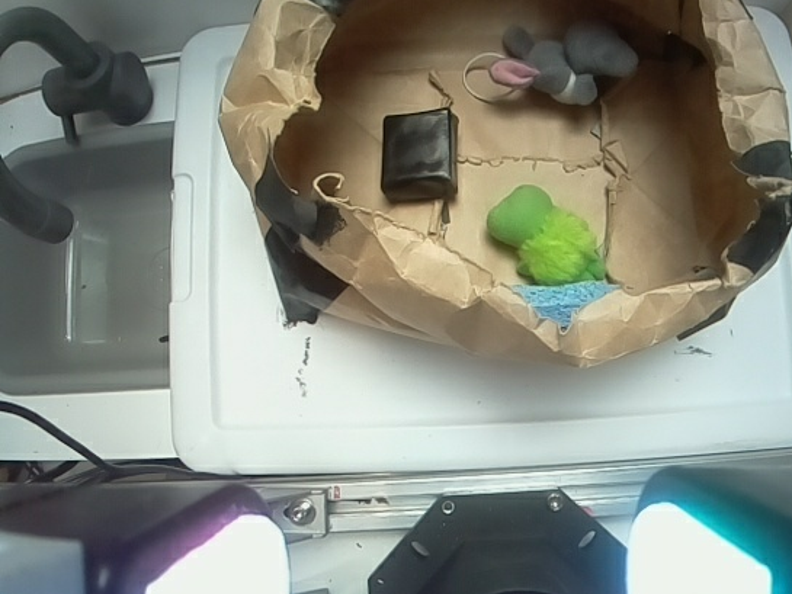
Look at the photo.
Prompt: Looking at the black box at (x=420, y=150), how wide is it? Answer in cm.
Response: around 4 cm

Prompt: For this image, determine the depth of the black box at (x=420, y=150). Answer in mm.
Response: around 272 mm

